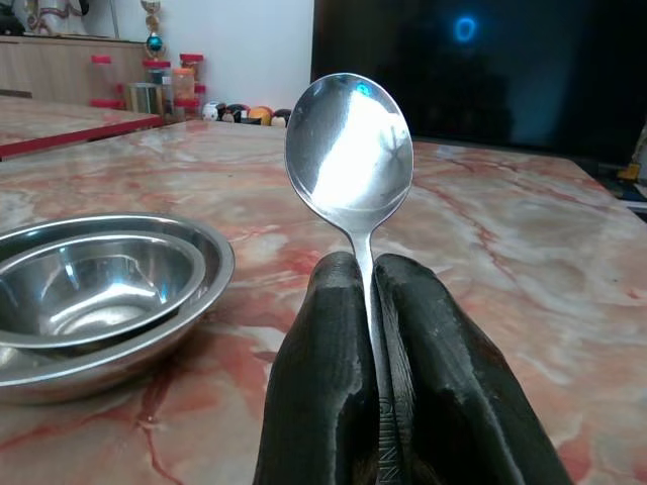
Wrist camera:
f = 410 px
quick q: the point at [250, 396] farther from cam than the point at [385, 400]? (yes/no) yes
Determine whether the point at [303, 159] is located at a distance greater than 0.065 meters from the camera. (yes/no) yes
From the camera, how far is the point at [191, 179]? 0.560 meters
